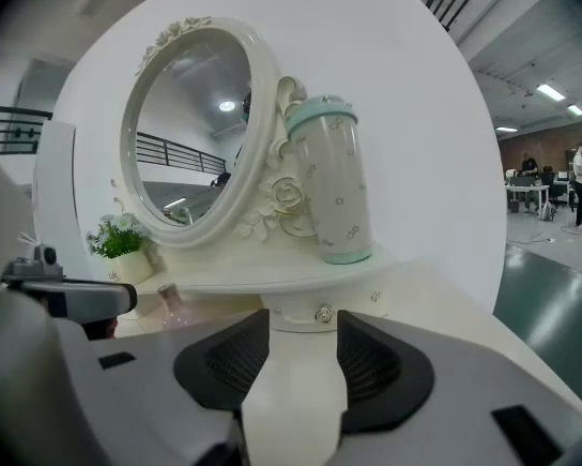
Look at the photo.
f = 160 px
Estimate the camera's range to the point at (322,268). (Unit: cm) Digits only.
18.9

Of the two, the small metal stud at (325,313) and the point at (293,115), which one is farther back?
small metal stud at (325,313)

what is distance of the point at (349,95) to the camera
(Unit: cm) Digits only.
24.0

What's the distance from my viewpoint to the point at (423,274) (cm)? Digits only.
27.2

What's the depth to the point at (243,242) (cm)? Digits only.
32.2

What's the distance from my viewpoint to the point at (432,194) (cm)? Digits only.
25.1

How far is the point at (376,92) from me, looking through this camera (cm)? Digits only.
23.1

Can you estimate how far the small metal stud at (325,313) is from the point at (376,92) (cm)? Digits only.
39.2

